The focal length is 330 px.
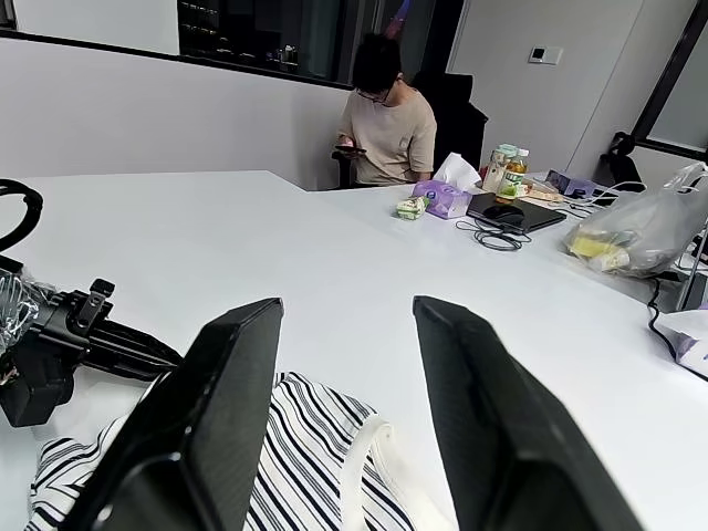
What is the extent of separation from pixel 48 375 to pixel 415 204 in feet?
2.444

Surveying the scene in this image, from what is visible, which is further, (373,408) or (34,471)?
(373,408)

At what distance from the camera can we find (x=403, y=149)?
1.330 meters

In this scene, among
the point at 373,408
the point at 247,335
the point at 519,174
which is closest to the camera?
the point at 247,335

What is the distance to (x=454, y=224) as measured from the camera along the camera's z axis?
83.1cm

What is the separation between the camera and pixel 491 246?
0.744m

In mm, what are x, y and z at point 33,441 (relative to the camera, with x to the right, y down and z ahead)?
(-233, 116, 241)

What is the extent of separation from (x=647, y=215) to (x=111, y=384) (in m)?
0.933

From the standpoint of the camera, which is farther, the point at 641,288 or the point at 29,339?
the point at 641,288

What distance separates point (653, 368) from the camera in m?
0.454

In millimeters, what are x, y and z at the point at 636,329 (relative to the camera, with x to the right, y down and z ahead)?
(453, 72, 535)

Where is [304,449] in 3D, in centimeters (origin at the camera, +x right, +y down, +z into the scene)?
(-3.9, 13.4, 27.1)

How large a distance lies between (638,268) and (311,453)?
0.796 metres

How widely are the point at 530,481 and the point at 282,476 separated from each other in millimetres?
241

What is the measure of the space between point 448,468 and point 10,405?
275 millimetres

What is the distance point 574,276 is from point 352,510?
2.151ft

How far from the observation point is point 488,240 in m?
0.771

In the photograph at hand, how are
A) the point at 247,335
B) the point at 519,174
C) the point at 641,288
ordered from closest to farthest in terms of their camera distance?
the point at 247,335 → the point at 641,288 → the point at 519,174

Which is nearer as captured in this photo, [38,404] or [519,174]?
[38,404]

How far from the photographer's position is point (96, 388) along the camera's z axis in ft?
0.944

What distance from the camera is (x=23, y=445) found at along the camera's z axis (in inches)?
9.36

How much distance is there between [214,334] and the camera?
0.233 feet

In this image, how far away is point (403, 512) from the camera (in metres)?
0.244
